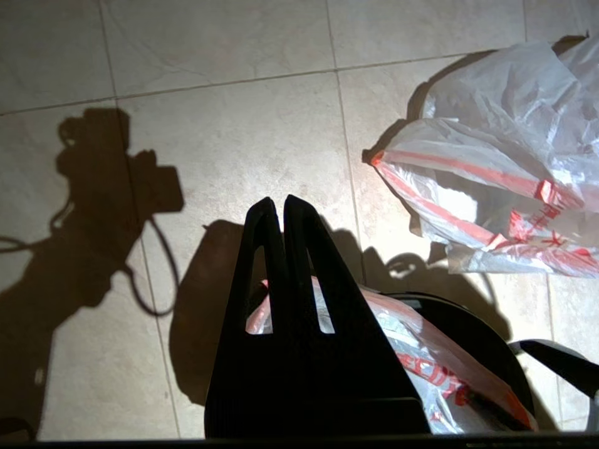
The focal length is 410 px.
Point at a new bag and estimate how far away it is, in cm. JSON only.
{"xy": [532, 161], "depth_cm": 42.2}
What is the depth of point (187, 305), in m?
0.570
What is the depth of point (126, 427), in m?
0.571
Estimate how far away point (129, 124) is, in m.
0.549
